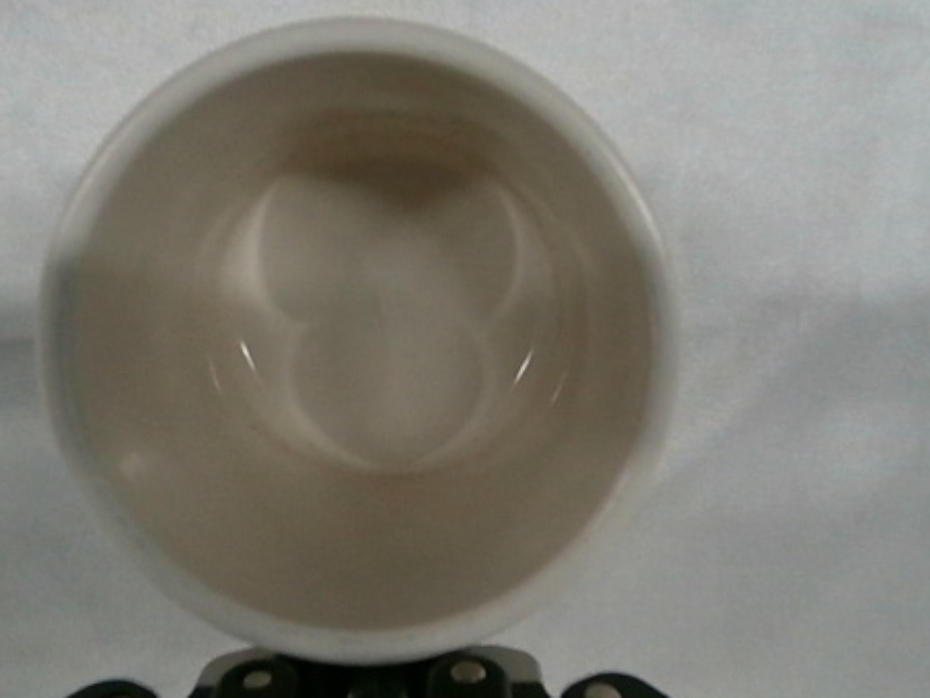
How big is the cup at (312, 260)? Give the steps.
Physical size ≈ 10.7 cm
Edges: (188, 69), (537, 606)
Size in the image = √((537 - 188)² + (606 - 69)²) = 640 px
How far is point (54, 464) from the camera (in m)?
0.23
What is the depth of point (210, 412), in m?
0.18
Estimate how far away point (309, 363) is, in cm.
20.0
